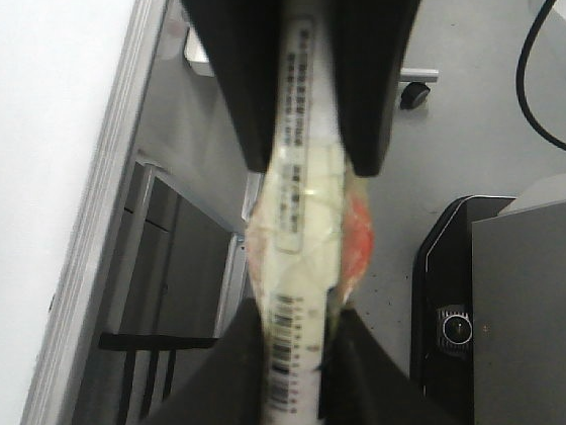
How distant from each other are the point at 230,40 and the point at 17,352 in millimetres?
236

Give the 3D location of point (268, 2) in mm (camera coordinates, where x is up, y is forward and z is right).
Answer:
(36, 85, -3)

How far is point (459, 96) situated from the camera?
1145 millimetres

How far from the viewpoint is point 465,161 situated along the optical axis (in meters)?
1.103

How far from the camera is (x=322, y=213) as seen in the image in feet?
0.302

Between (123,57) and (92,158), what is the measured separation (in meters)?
0.066

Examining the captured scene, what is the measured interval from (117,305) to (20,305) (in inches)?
5.17

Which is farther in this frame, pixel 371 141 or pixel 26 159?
pixel 26 159

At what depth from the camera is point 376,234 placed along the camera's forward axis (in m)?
1.069

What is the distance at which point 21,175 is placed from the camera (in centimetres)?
26.3

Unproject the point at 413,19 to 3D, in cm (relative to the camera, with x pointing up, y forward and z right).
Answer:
(3.0, 7.6, 2.0)

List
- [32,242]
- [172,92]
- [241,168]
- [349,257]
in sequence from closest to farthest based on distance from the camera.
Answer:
[349,257] < [32,242] < [172,92] < [241,168]

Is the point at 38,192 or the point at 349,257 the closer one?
the point at 349,257

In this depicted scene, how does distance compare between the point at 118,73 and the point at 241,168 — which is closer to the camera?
the point at 118,73

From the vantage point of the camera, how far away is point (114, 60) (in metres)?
0.301

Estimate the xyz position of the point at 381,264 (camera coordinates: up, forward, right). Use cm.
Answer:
(-11.0, 105.0, 20.8)

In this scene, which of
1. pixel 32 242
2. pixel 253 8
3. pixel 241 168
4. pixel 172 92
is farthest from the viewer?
pixel 241 168

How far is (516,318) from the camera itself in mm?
665

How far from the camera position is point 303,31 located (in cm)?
8.5

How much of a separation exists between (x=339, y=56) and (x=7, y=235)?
9.10 inches

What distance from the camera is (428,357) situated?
0.885 meters

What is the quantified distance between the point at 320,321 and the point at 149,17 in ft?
0.897

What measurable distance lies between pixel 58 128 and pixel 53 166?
0.022 metres
